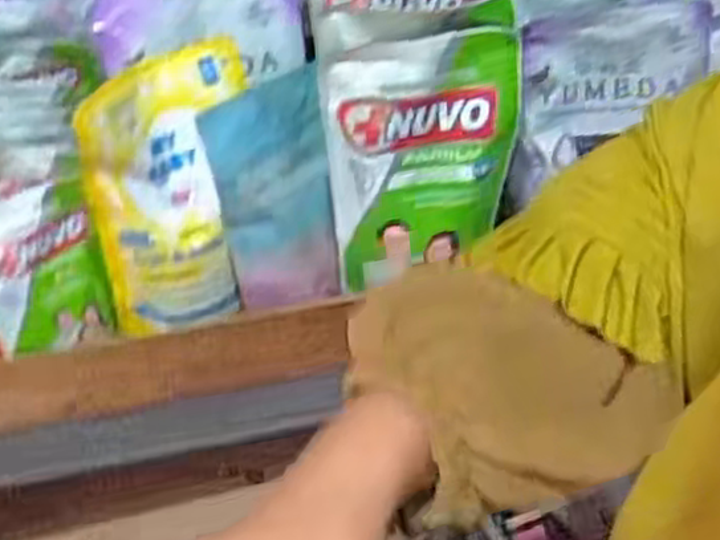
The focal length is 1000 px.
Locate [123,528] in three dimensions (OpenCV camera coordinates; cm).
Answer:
(-20.4, 22.3, 86.3)

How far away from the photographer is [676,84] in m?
0.680

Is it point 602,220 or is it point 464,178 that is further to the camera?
point 464,178

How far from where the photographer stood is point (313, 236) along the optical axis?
2.293 ft

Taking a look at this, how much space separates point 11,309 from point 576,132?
1.280ft

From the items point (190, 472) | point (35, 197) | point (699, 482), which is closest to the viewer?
point (699, 482)

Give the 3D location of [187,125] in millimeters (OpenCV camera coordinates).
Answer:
(-110, -92, 645)

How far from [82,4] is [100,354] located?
27.0 centimetres

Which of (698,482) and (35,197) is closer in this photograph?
(698,482)

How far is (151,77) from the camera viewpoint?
2.055 ft

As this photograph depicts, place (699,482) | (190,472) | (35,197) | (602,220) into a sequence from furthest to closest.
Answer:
1. (190,472)
2. (35,197)
3. (602,220)
4. (699,482)

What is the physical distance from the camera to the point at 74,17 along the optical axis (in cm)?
75.1

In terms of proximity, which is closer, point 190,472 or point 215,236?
point 215,236

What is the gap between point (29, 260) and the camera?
627mm

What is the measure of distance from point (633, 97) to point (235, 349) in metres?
0.321

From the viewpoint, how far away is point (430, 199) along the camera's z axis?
2.184ft

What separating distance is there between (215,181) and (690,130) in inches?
13.07

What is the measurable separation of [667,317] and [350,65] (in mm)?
288

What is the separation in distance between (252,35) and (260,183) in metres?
0.110

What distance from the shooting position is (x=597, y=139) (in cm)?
68.7

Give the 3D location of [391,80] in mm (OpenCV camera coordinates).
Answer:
(20, -118, 626)

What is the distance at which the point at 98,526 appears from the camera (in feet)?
2.824

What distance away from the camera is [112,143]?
612 millimetres
